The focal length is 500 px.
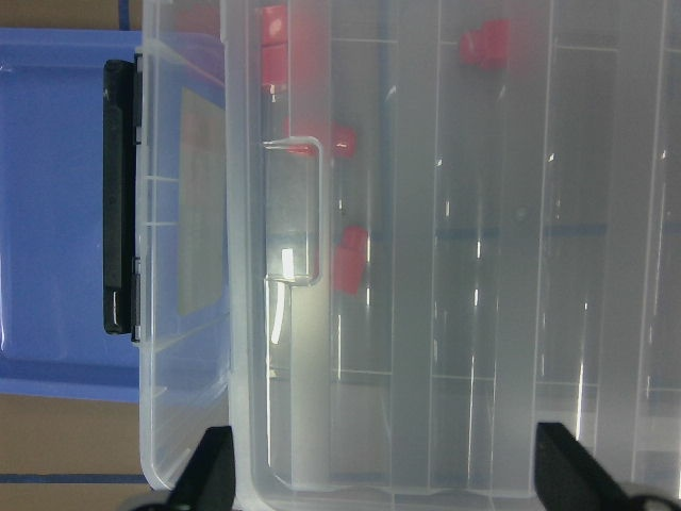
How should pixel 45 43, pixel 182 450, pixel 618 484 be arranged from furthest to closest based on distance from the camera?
1. pixel 45 43
2. pixel 182 450
3. pixel 618 484

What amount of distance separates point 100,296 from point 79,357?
0.216ft

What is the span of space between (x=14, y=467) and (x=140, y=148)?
41.0 centimetres

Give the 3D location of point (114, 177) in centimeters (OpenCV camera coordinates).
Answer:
(-15.0, -4.9, 31.9)

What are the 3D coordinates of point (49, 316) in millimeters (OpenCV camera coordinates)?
(-295, 62, 488)

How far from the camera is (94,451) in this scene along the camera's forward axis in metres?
0.497

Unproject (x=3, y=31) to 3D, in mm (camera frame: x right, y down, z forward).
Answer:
(-317, -204, 453)

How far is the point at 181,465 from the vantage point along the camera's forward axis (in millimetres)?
329

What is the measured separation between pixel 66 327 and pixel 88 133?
19.0cm

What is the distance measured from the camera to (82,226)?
0.480m

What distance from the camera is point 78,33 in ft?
1.492

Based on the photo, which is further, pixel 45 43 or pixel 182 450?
pixel 45 43

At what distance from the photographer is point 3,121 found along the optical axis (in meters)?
0.472

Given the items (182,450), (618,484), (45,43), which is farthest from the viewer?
(45,43)

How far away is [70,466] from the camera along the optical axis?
0.500 metres

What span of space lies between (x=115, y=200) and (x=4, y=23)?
291mm

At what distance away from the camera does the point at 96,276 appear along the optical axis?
0.483 meters

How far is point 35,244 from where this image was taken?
483mm

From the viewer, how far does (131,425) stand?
491mm

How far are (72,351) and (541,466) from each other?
1.562 feet

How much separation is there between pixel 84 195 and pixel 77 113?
78mm

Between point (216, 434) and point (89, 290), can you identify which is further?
point (89, 290)
